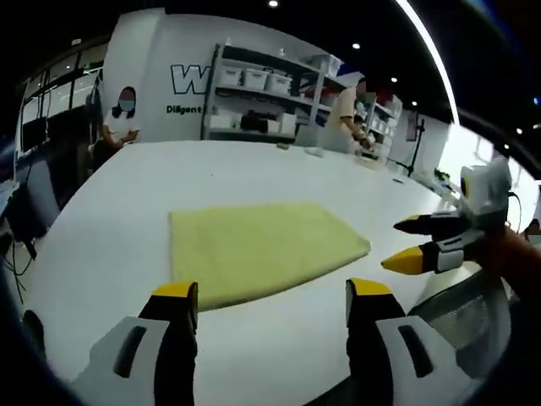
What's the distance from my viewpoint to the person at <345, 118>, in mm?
~1437 millimetres
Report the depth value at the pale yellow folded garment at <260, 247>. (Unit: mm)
~298 millimetres
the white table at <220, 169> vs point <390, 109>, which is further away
point <390, 109>
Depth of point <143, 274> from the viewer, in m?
~0.191 metres
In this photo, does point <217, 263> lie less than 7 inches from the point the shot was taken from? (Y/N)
N
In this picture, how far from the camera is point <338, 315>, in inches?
~7.8 inches
